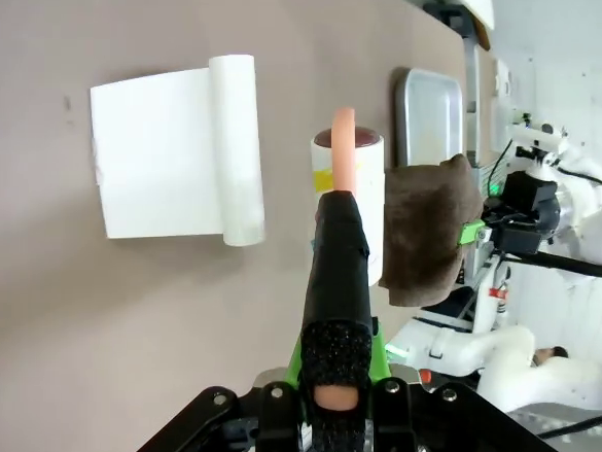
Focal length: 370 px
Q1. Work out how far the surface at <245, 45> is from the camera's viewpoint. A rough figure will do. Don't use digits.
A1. Three hundred three millimetres.

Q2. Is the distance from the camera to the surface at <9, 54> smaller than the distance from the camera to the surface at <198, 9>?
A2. Yes.

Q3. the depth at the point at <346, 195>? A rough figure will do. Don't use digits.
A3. One hundred seventy-three millimetres.

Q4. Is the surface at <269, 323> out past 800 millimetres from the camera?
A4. No.

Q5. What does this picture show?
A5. A robot gripper reaches over a tabletop holding a partly unrolled white sheet, a white cylinder, a brown cloth and a metal tray, with another robot arm at the right.

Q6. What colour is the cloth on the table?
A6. The cloth is brown.

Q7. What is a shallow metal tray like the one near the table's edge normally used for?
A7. It is normally used for holding or carrying things, such as food or small items.

